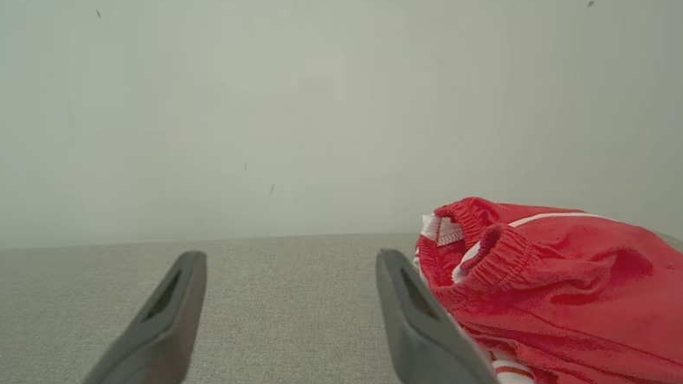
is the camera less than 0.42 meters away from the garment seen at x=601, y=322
yes

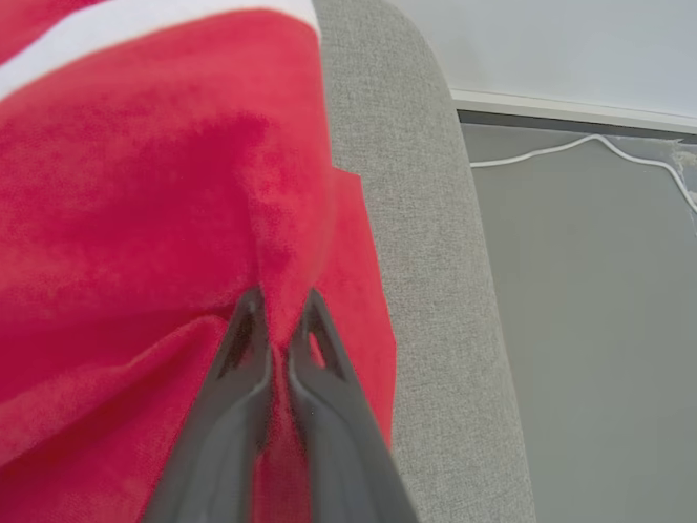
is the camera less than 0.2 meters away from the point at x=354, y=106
no

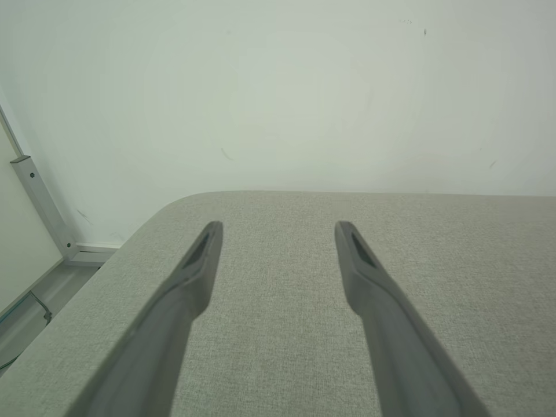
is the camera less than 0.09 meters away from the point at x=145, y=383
yes

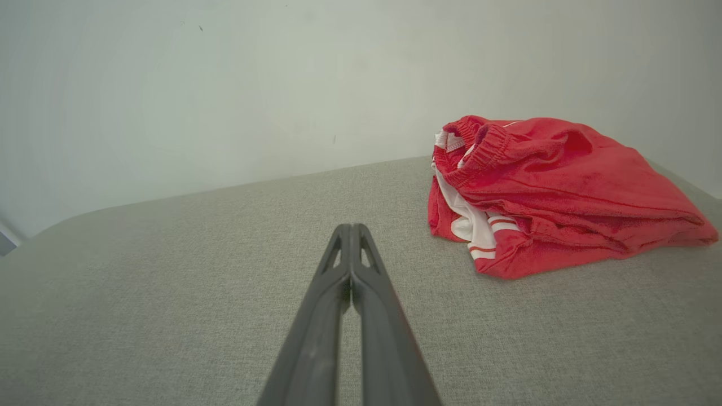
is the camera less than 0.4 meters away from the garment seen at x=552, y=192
yes

